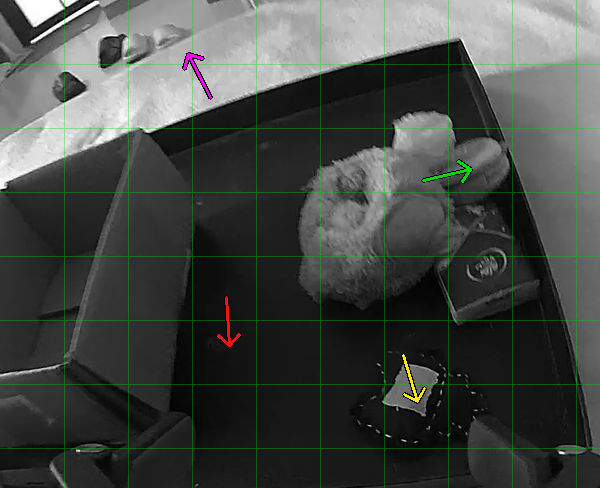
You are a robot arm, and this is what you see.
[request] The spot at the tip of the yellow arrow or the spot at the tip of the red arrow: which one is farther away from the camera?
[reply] the spot at the tip of the red arrow
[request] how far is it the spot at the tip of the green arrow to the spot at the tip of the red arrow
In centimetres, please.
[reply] about 18.0 cm
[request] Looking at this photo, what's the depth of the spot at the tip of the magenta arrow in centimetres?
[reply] about 67.0 cm
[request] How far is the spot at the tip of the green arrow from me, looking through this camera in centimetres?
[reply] about 29.3 cm
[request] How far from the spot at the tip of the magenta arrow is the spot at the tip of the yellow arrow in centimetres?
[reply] about 57.7 cm
